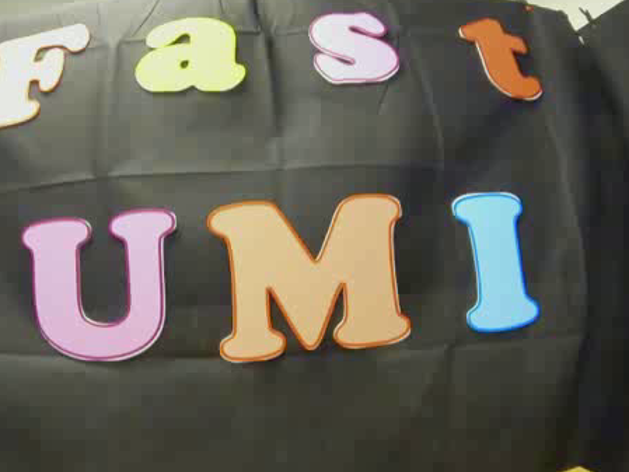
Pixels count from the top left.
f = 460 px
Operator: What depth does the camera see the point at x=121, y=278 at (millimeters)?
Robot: 686 millimeters.
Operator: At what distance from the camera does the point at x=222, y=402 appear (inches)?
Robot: 25.3 inches.
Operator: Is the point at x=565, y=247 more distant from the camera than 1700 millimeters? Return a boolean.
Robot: False
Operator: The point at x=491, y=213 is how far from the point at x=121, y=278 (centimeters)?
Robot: 67.5 centimeters.
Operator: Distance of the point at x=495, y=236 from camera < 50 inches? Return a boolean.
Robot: True
